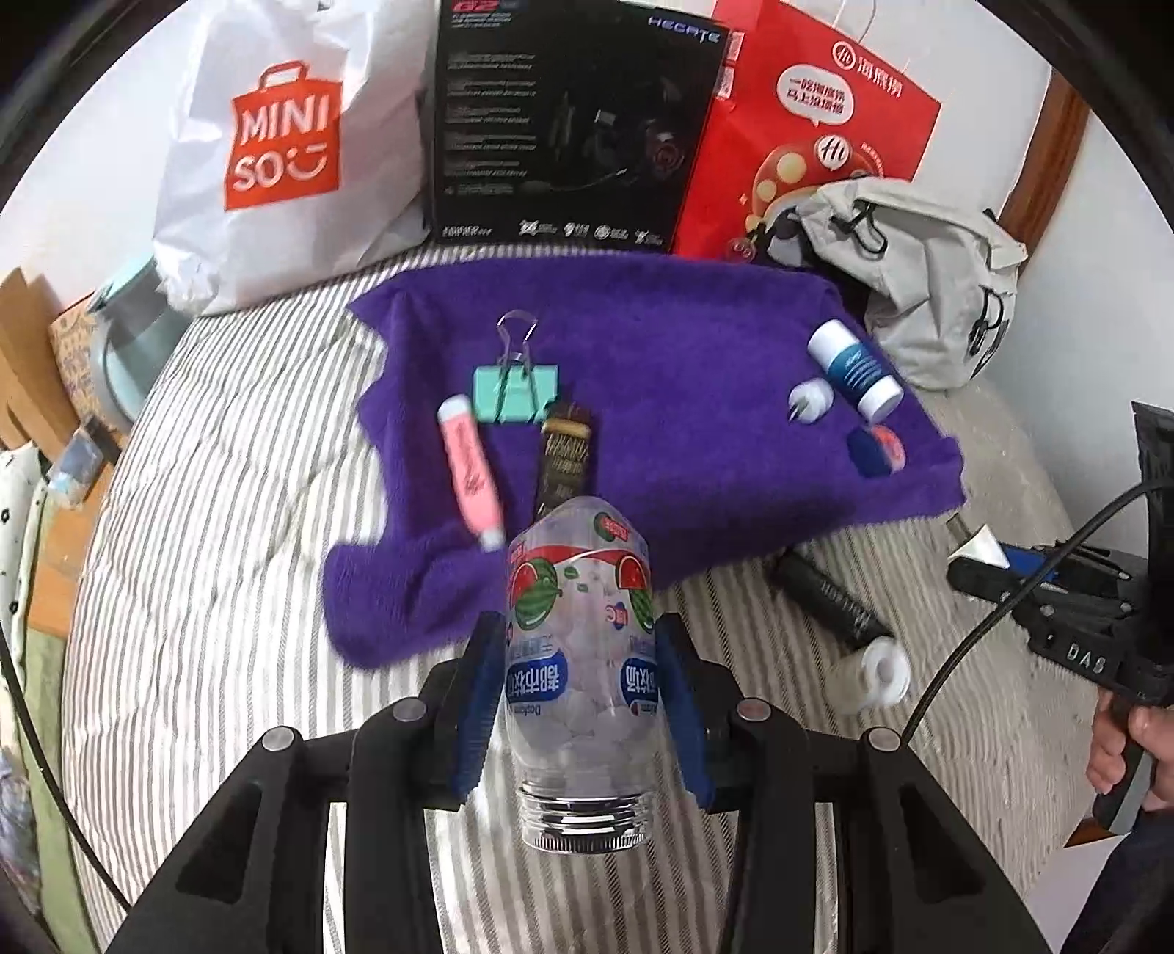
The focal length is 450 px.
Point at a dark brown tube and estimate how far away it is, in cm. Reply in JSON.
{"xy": [565, 456], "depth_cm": 19.9}
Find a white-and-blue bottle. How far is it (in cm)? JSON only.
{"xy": [855, 370], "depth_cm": 25.9}
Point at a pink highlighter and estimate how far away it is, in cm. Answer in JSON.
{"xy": [471, 473], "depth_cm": 19.0}
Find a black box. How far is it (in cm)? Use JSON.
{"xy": [573, 124], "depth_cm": 24.6}
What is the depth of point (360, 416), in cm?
18.6
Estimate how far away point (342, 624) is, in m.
0.13
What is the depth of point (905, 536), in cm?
22.7
